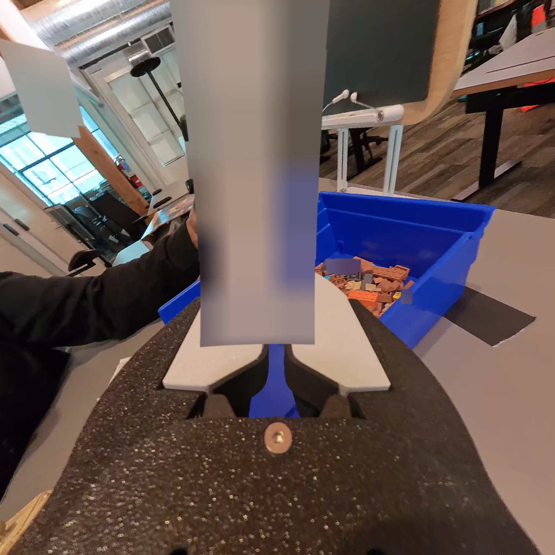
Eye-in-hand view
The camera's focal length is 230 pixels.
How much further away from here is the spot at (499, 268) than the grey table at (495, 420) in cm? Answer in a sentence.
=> Measured from the camera, the spot at (499, 268) sits behind the grey table at (495, 420) by 8.6cm.
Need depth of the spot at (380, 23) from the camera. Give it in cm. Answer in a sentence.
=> The camera is separated from the spot at (380, 23) by 27.5cm.
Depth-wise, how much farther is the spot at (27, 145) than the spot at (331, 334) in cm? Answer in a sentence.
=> The depth offset of the spot at (27, 145) relative to the spot at (331, 334) is 484.5cm.
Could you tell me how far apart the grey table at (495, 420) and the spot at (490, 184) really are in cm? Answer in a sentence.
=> The segment joining the grey table at (495, 420) and the spot at (490, 184) has a length of 212.8cm.
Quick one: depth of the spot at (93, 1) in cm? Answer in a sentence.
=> Judging by eye, the spot at (93, 1) is 318.7cm from the camera.
